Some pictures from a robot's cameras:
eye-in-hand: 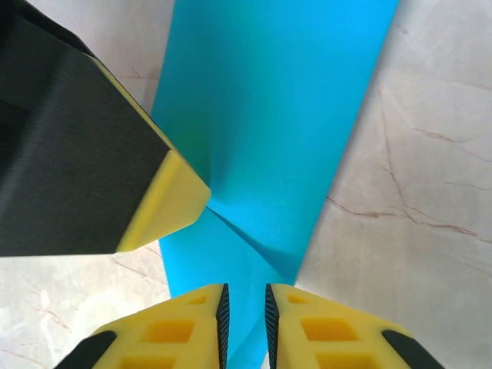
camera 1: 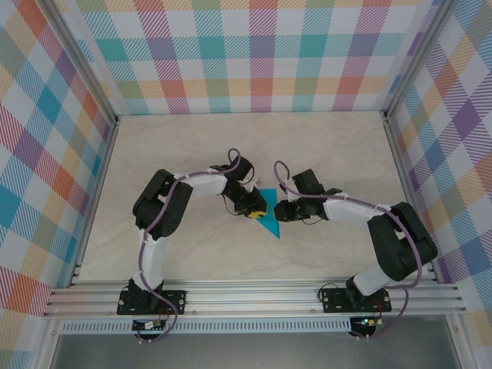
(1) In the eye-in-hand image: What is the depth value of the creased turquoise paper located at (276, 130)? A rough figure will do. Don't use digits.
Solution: twelve centimetres
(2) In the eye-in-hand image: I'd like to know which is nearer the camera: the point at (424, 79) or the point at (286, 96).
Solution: the point at (424, 79)
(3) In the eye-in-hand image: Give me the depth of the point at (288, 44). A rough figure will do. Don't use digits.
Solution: eleven centimetres
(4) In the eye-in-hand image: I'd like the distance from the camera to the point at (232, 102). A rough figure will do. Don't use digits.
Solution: thirteen centimetres
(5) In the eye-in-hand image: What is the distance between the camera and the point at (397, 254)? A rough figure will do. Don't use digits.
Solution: ten centimetres
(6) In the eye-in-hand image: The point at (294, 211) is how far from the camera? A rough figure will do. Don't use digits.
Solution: twelve centimetres
